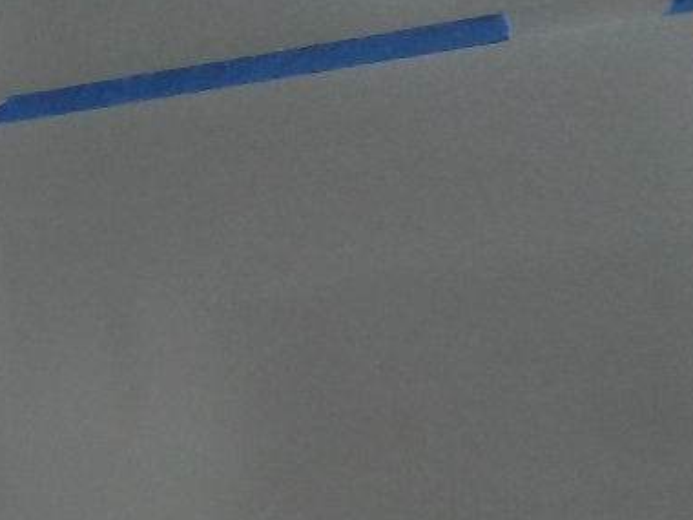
Q: How far from the point at [272, 42] is the point at [548, 294] in mm?
A: around 132 mm
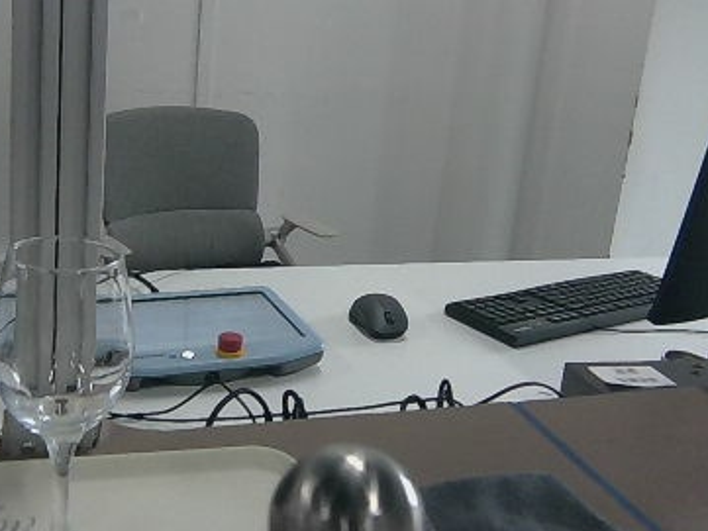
Q: How far from the point at [342, 367] is the point at [599, 175] in mm?
A: around 1516 mm
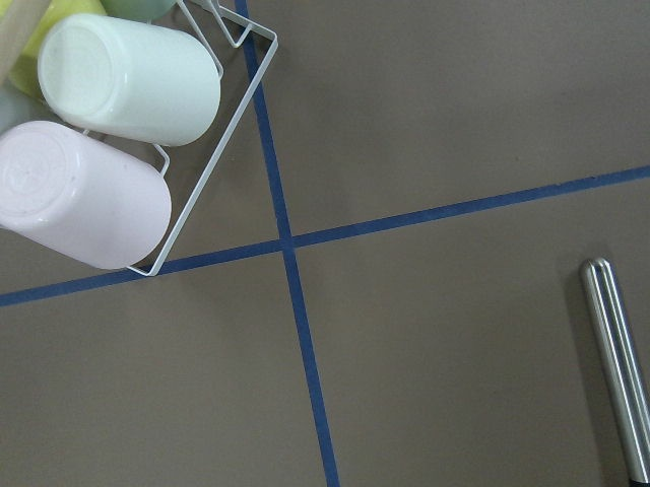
Q: How far from the point at [9, 376] is the point at [169, 36] in mm?
A: around 297 mm
